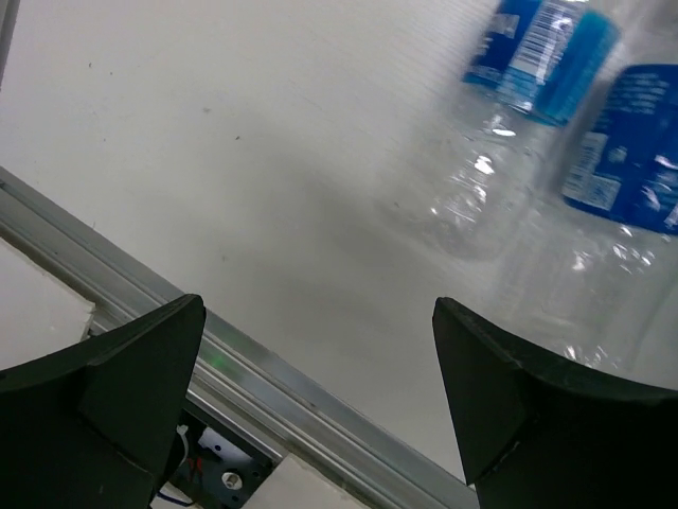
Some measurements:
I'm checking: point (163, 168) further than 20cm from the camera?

yes

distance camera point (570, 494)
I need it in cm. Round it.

7cm

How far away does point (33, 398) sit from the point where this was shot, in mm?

67mm

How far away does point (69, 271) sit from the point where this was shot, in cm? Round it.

37cm

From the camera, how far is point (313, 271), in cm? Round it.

30cm

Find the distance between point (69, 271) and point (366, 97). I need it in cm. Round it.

30cm

